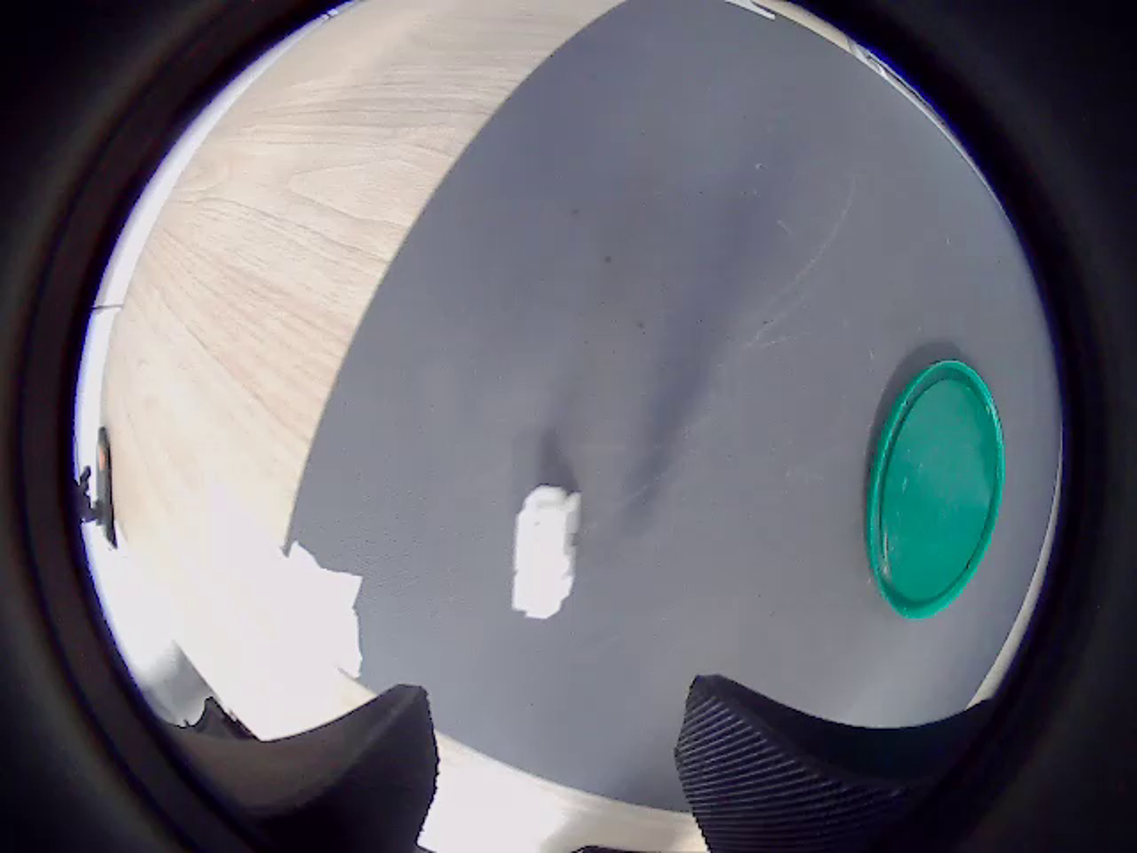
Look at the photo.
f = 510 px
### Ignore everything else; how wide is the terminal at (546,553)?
I'd put it at 1.6 cm.

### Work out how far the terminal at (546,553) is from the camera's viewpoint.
Around 12.5 cm.

